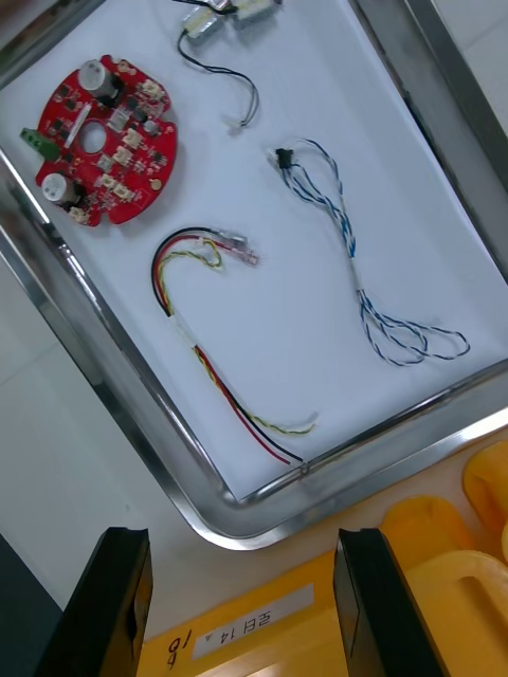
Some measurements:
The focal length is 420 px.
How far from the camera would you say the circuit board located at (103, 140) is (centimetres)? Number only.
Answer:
24.4
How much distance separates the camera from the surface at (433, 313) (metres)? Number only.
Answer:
0.248
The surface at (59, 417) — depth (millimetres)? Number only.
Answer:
292
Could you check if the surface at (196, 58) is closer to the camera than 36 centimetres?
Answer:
Yes.
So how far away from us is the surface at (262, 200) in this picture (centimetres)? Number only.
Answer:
24.6
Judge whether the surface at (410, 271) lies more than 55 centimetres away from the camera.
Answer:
No.
